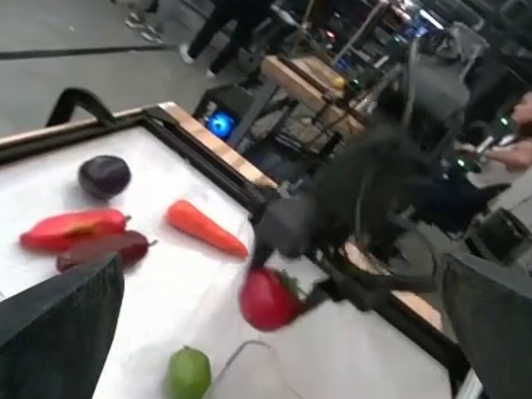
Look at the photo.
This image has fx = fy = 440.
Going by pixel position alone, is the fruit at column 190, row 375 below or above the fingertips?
Below
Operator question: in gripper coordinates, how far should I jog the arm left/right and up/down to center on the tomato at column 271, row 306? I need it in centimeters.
1.8 to the right and 18.7 down
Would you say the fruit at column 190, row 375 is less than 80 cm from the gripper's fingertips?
Yes
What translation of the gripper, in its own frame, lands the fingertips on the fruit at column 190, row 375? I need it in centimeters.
6.1 to the left, 25.4 down and 24.7 forward
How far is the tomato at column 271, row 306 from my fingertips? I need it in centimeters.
32.5
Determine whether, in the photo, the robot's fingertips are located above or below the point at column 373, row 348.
Above
